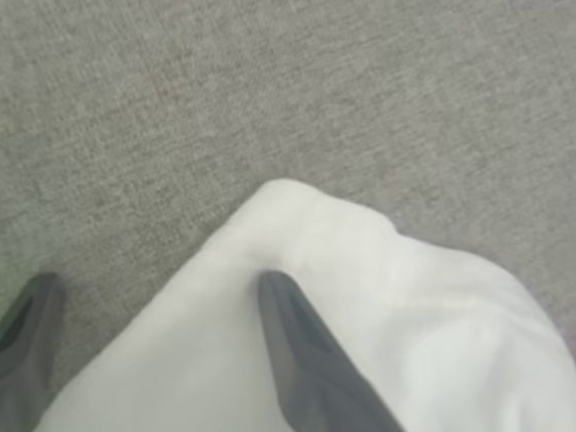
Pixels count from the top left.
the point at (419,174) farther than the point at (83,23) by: 29mm
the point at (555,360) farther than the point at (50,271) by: 43mm
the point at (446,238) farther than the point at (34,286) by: 44mm
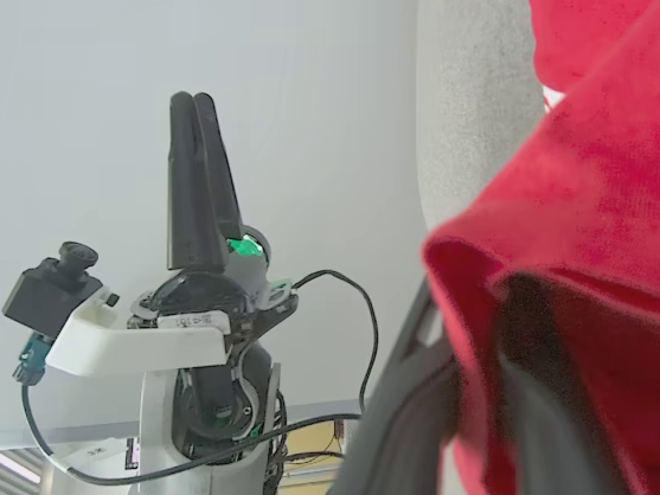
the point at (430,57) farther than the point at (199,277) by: 217mm
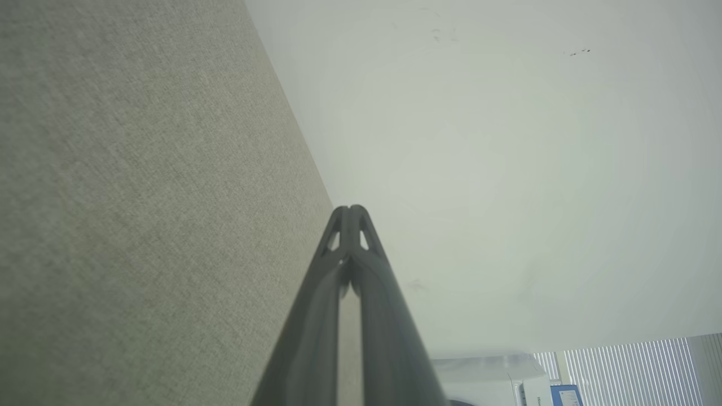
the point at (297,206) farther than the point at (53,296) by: 228mm
